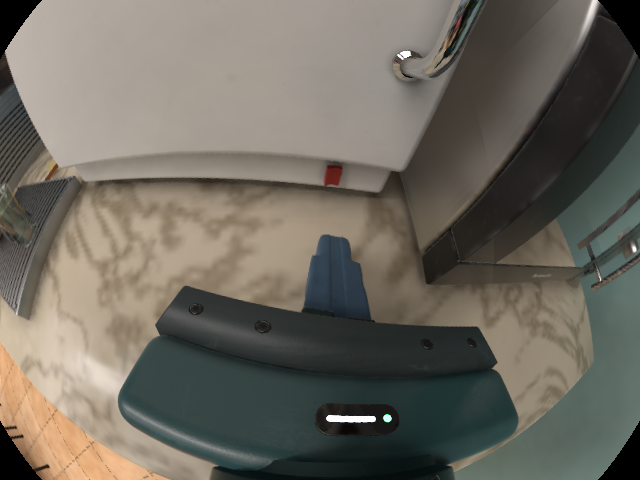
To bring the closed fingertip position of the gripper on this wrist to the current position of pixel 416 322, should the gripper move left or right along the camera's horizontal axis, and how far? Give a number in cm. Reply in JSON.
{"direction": "right", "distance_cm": 7.6}

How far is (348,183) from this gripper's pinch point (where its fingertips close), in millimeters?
87

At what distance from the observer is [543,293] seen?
205 mm

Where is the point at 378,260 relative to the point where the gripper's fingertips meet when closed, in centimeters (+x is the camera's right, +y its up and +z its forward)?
(4.5, -1.3, 4.6)

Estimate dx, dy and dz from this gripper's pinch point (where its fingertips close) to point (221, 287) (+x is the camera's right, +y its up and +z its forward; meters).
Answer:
(-0.089, -0.033, 0.014)

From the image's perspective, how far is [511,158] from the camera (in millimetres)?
88

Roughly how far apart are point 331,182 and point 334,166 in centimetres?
1.8

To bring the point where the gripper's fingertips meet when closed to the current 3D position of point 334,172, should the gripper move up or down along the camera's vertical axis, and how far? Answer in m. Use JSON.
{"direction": "up", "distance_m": 0.066}

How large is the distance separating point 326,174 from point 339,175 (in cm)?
1.2

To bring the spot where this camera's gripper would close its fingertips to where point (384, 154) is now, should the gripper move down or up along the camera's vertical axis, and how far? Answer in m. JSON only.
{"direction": "up", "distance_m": 0.071}

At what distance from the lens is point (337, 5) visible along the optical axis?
6.6cm

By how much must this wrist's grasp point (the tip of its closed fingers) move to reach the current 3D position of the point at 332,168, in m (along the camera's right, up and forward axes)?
(0.003, 0.069, 0.035)

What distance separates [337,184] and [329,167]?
0.02 metres

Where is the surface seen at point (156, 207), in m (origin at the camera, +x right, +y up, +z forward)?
(-0.179, 0.036, 0.195)

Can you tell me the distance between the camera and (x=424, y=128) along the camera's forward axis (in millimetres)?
132

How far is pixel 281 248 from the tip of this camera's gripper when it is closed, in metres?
0.06

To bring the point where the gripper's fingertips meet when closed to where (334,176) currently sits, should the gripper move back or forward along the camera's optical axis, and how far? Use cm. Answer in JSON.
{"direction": "forward", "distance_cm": 4.4}

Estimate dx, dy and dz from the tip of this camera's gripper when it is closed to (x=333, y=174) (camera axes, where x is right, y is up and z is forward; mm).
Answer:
(4, 65, 42)

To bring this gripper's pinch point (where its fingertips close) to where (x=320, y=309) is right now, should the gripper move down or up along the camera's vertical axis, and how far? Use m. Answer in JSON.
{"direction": "down", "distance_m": 0.020}

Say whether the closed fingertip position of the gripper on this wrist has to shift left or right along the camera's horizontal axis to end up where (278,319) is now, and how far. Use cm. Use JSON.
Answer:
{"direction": "left", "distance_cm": 2.0}
